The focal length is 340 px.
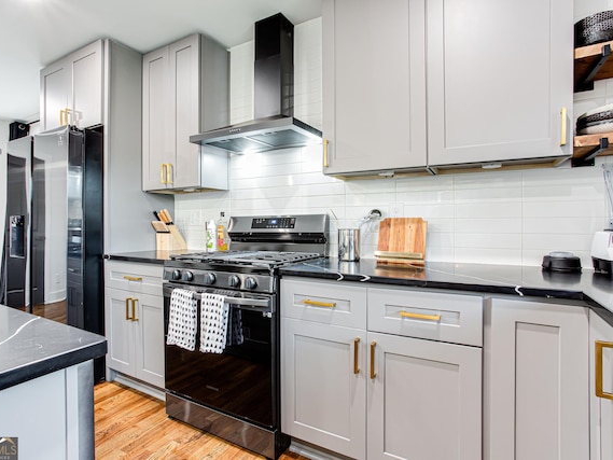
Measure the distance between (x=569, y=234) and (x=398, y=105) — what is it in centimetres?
105

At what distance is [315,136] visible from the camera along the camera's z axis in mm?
2228

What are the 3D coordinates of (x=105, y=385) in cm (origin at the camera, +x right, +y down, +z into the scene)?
(-153, 118, 251)

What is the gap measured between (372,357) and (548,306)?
2.25ft

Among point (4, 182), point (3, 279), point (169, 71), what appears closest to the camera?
point (169, 71)

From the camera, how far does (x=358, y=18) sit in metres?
1.88

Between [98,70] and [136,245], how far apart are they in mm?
1401

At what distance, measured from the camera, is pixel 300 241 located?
232cm

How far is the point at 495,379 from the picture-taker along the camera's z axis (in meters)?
1.29

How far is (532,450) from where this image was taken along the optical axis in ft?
4.08

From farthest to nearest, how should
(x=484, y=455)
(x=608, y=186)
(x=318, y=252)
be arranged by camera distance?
(x=318, y=252), (x=608, y=186), (x=484, y=455)

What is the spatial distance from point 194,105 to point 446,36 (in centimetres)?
177

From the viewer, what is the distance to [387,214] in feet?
6.97

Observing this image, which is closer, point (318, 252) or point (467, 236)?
point (467, 236)

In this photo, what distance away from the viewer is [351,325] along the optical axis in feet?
5.09

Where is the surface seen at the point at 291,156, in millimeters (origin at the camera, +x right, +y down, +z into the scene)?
(-112, -532, 2460)

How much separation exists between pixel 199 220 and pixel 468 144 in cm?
215

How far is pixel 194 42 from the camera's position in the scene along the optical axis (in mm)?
2534

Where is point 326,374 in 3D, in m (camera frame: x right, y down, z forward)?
(0.10, 0.69, 1.62)

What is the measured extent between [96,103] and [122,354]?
1944 millimetres

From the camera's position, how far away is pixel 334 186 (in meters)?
2.30

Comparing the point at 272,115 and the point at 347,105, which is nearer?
the point at 347,105

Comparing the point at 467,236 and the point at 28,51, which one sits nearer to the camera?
the point at 467,236
